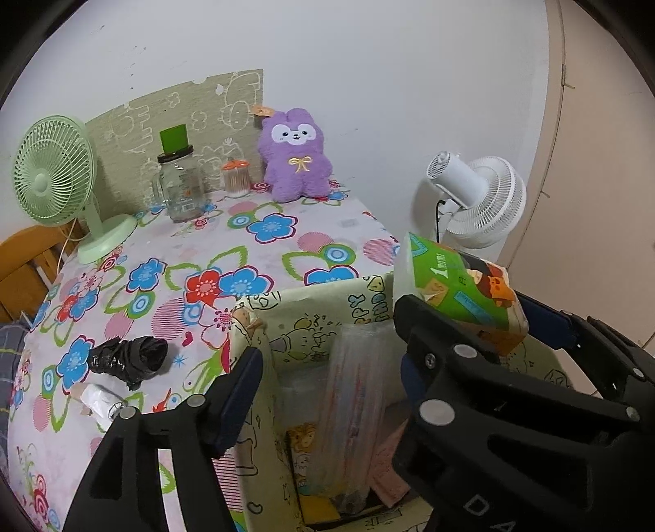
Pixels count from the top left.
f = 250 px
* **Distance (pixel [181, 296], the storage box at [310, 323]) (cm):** 20.9
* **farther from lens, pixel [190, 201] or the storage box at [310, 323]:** pixel [190, 201]
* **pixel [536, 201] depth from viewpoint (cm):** 75.3
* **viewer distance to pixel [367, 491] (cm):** 11.5
